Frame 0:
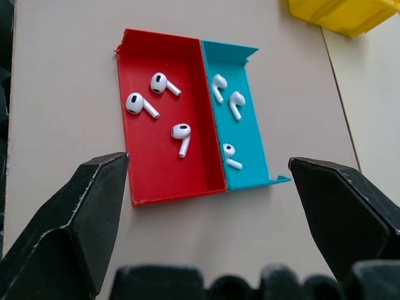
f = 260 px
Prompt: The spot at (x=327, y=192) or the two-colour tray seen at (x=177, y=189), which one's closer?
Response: spot at (x=327, y=192)

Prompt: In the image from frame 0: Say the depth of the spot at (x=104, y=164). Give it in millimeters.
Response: 78

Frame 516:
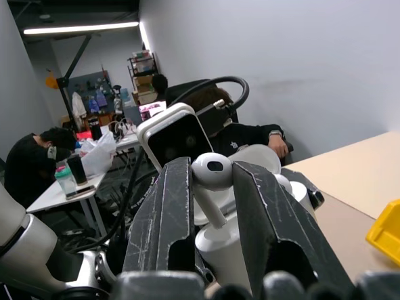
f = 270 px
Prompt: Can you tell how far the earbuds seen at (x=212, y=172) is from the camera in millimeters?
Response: 99

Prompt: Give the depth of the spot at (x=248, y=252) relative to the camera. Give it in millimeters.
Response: 76

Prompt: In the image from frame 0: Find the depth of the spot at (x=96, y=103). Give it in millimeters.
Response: 219

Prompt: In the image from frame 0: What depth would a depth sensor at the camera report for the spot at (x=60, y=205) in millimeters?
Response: 61

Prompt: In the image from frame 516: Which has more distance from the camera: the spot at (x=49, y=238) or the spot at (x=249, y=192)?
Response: spot at (x=49, y=238)

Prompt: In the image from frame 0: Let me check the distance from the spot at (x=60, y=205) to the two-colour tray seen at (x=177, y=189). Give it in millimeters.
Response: 163

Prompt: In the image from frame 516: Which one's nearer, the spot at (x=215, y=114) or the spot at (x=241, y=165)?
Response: spot at (x=241, y=165)

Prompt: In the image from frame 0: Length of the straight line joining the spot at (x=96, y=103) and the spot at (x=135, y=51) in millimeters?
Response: 60

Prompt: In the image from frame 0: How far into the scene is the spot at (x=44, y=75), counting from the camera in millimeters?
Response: 206

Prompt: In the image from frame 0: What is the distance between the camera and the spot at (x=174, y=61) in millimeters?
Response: 254

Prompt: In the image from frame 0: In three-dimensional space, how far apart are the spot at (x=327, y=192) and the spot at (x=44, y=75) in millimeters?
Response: 221

